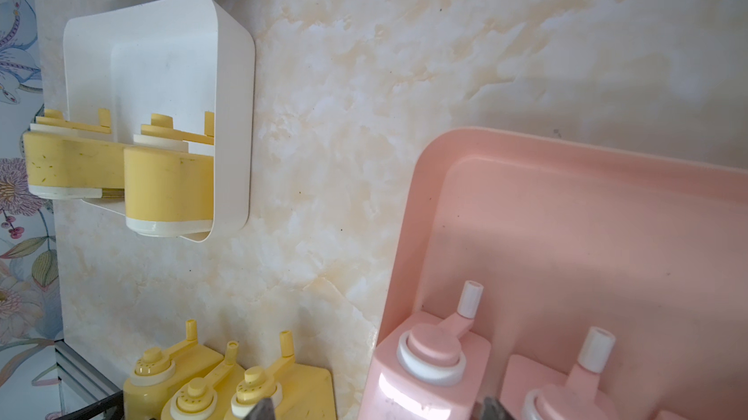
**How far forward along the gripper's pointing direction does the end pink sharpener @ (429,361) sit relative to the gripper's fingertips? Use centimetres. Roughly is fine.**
4 cm.

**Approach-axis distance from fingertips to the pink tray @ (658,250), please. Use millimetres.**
75 mm.

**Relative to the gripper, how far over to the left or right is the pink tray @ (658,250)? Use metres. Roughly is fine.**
0.14 m to the right.

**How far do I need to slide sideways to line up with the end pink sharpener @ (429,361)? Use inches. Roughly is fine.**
1 in to the right.

